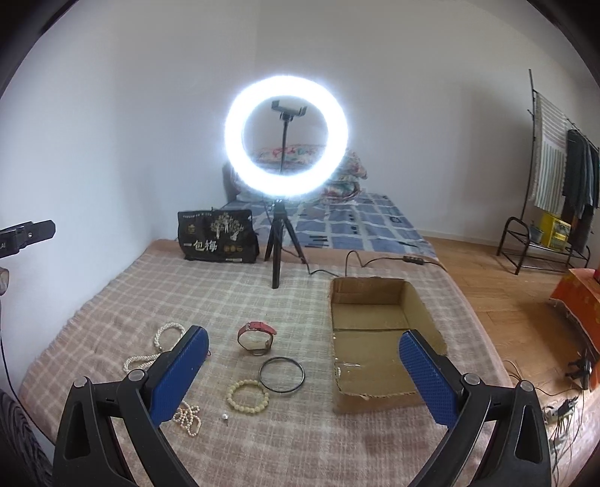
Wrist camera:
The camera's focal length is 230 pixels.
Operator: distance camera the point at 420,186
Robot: 1.560m
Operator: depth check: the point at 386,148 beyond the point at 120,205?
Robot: Yes
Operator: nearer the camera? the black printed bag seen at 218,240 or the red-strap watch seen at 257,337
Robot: The red-strap watch
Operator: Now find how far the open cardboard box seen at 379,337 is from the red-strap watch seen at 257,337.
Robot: 0.222m
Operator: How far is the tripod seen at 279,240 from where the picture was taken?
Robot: 0.542m
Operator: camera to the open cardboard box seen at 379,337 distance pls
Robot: 0.388m
